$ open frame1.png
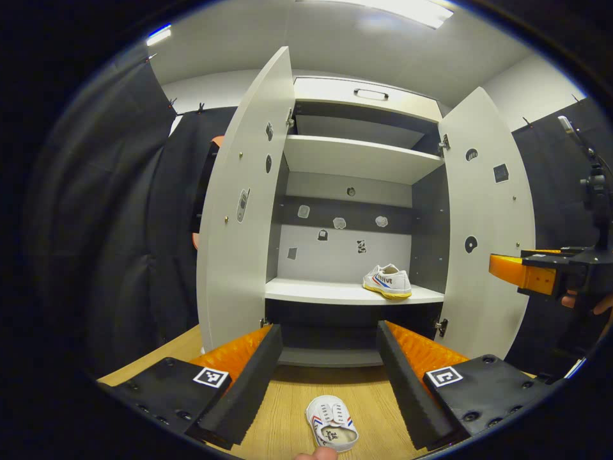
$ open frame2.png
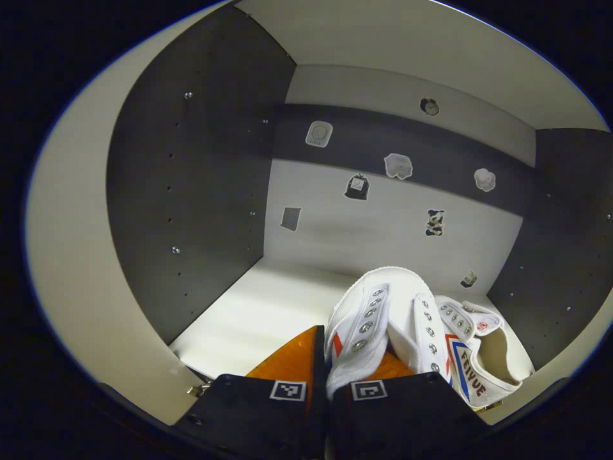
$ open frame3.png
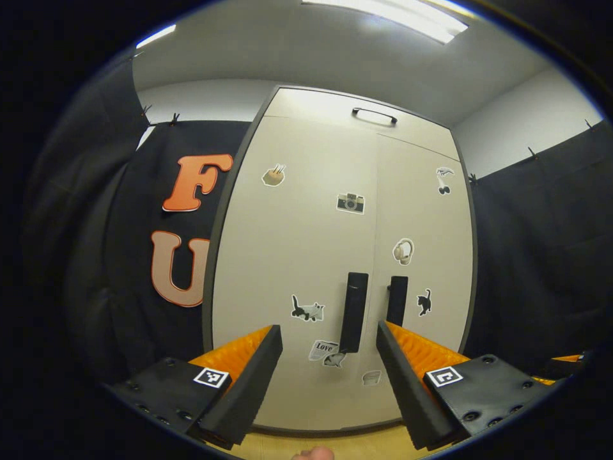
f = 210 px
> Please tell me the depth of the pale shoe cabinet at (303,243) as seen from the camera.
~31.0 cm.
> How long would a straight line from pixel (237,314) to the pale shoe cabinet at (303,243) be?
~16.2 cm.
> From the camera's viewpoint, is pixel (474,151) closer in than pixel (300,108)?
No.
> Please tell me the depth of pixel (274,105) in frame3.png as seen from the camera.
~40.3 cm.
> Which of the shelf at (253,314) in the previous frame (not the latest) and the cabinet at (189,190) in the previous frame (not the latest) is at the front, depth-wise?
The cabinet.
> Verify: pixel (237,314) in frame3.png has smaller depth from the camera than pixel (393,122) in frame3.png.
Yes.
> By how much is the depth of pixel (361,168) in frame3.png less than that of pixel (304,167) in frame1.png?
33.6 cm.
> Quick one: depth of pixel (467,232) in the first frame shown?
~35.6 cm.
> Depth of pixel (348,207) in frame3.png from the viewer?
~33.0 cm.
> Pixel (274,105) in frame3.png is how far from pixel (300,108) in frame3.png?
~6.4 cm.
